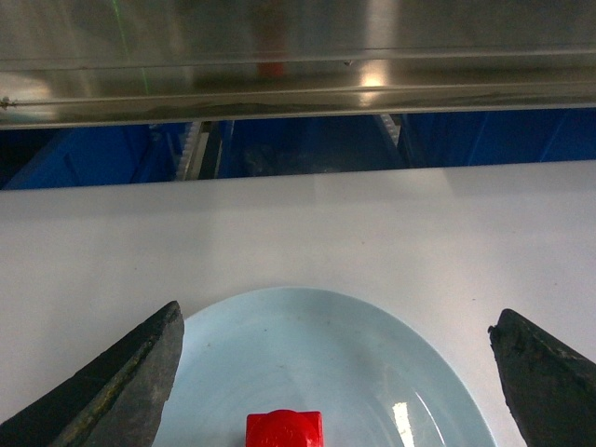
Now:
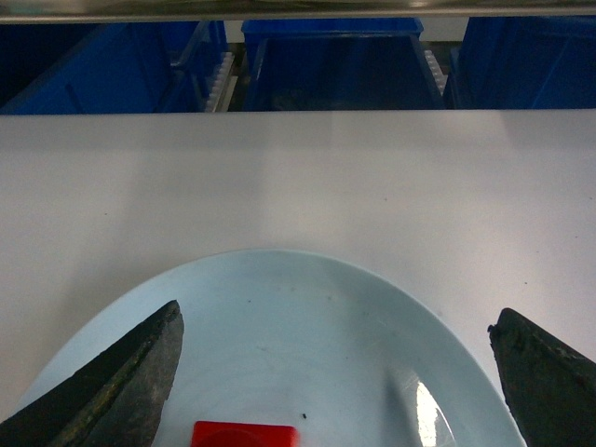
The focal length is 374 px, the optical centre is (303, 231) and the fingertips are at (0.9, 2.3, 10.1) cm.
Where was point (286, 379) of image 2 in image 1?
[301, 388]
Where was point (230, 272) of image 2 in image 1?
[249, 308]
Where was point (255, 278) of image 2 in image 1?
[269, 312]
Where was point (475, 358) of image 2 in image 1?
[445, 359]
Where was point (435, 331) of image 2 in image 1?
[413, 340]
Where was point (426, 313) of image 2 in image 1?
[405, 327]
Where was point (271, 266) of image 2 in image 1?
[281, 301]
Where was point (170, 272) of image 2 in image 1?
[204, 311]
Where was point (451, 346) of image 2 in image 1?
[426, 352]
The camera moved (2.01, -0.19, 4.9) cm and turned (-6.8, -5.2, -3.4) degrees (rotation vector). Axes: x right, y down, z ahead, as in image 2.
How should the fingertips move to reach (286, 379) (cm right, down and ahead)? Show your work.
In image 1: (301, 388)
Lens distortion: small
Corrected for the turn = (301, 388) rotated by (6.8, 5.2, 3.4) degrees = (327, 339)
Disparity in x = 327 - 286 = 41 px
Pixels from centre = 327 - 303 = 24 px
Depth = (focal length × move right - pixels from centre × move ahead) / disparity = (374 × 2.01 - 24 × 4.9) / 41 = (751.74 - 117.6) / 41 = 634.14 / 41 = 15.5 cm
Right of the camera = (x - centre x) × depth / focal length = (286 - 303) × 15.5 / 374 = -0.7 cm
Down from the camera = (y - centre y) × depth / focal length = (379 - 231) × 15.5 / 374 = 6.1 cm
From the fingertips = (right, down, depth) - fingertips = (-0.7, 6.1, 15.5) - (0.9, 2.3, 10.1) = (-1.6, 3.8, 5.4) cm
Is that point where the fingertips would close? no
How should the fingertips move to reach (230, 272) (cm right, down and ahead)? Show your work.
In image 1: (249, 308)
Lens distortion: small
Corrected for the turn = (249, 308) rotated by (6.8, 5.2, 3.4) degrees = (281, 260)
Disparity in x = 281 - 230 = 51 px
Pixels from centre = 281 - 303 = -22 px
Depth = (focal length × move right - pixels from centre × move ahead) / disparity = (374 × 2.01 - (-22) × 4.9) / 51 = (751.74 - (-107.8)) / 51 = 859.54 / 51 = 16.9 cm
Right of the camera = (x - centre x) × depth / focal length = (230 - 303) × 16.9 / 374 = -3.3 cm
Down from the camera = (y - centre y) × depth / focal length = (272 - 231) × 16.9 / 374 = 1.9 cm
From the fingertips = (right, down, depth) - fingertips = (-3.3, 1.9, 16.9) - (0.9, 2.3, 10.1) = (-4.2, -0.4, 6.8) cm
Is that point where the fingertips would close? no
